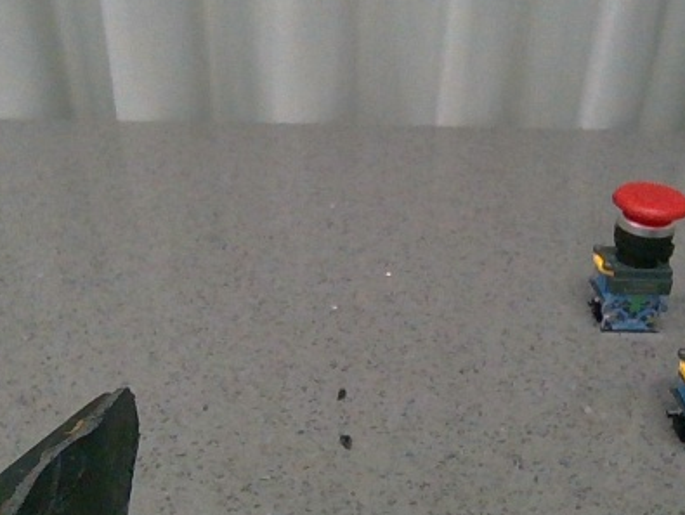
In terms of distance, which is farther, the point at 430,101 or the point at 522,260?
the point at 430,101

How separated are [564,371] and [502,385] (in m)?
0.036

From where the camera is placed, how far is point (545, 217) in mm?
502

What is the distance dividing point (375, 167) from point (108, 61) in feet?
0.953

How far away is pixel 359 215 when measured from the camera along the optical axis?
505mm

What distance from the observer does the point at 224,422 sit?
316 millimetres

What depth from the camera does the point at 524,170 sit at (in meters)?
0.582

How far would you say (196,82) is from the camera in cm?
68.4

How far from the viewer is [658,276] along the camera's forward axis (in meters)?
0.360

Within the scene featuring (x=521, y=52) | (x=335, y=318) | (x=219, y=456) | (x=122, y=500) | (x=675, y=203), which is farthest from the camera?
(x=521, y=52)

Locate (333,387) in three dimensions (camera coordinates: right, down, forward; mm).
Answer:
(-4, 63, 337)

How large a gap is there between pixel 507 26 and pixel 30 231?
452 millimetres

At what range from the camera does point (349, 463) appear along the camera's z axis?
0.294 meters

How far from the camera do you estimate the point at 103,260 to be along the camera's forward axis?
0.446 meters

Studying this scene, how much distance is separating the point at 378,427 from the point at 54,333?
188 millimetres

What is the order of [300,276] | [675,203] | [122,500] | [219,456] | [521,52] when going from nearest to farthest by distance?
1. [122,500]
2. [219,456]
3. [675,203]
4. [300,276]
5. [521,52]

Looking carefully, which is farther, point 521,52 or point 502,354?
point 521,52

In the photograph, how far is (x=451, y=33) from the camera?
638mm

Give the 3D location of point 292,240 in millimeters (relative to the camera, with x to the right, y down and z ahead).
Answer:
(-34, -12, 472)

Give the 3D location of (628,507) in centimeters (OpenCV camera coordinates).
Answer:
(11.4, 9.9, 27.3)

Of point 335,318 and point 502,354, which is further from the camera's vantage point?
point 335,318

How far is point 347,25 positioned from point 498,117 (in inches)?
6.84

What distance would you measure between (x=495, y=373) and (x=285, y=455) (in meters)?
0.115
